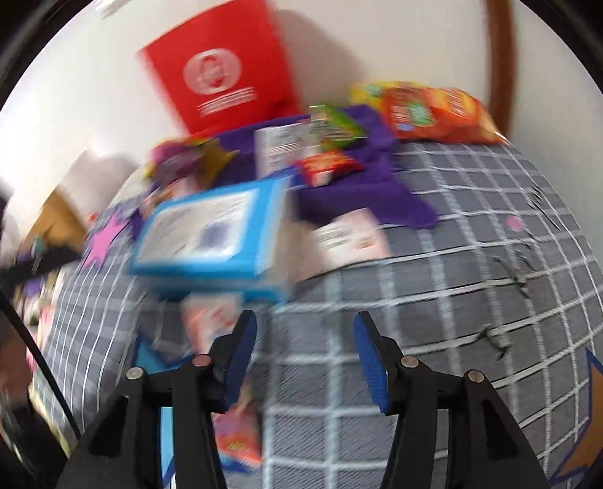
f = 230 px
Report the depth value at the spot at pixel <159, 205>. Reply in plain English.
Measured from the camera, the spot at pixel <159, 205> is 21.4 centimetres away.
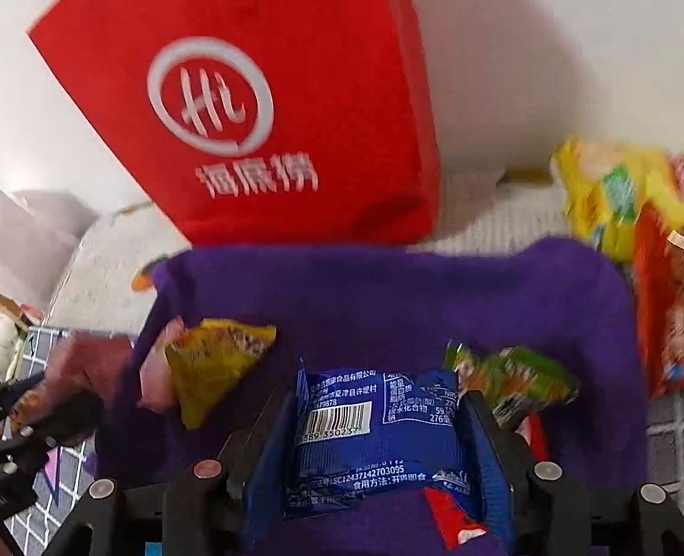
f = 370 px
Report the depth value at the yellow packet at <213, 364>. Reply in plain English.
Measured from the camera, the yellow packet at <213, 364> is 22.7 centimetres away.
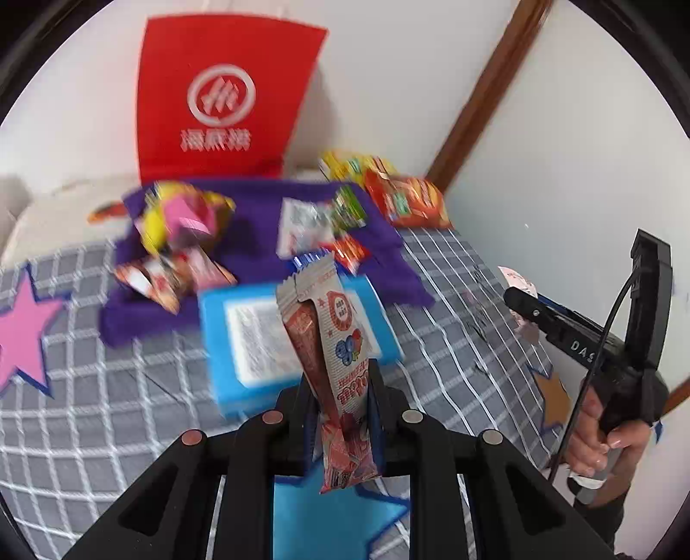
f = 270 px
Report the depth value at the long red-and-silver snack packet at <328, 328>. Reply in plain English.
Measured from the camera, the long red-and-silver snack packet at <328, 328> is 8.8 centimetres away.
